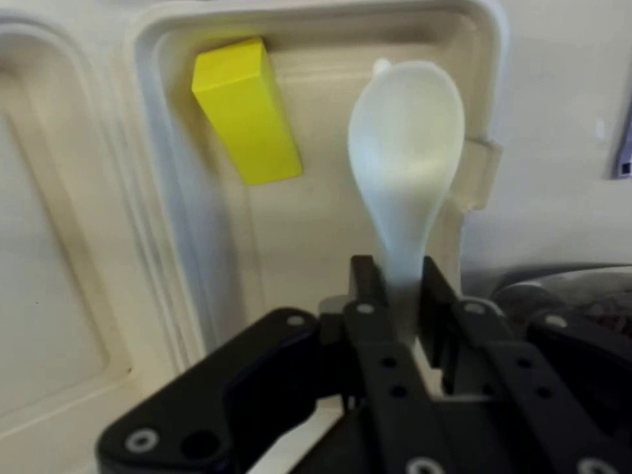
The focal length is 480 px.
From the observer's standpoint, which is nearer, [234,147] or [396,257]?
[396,257]

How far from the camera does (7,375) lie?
261 mm

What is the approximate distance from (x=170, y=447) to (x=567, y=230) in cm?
23.8

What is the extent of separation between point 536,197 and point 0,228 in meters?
0.262

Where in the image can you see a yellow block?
[253, 112]

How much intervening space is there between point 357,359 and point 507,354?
31 mm

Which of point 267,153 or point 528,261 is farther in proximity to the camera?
point 528,261

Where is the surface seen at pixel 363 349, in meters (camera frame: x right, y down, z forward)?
(0.010, 0.024, 0.102)

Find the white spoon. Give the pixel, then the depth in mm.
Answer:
(407, 131), 146 mm

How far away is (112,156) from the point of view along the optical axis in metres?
0.202

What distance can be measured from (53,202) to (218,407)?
185 mm

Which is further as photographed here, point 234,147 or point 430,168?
point 234,147

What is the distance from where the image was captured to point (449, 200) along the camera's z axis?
21.4cm

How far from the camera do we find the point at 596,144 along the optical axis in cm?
23.2

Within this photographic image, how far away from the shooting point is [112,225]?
235 millimetres

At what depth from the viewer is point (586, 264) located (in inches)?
10.58

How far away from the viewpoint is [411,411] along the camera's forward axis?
83 millimetres

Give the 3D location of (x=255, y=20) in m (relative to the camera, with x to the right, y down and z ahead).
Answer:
(-0.022, -0.079, 0.177)

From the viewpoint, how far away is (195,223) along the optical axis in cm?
23.3
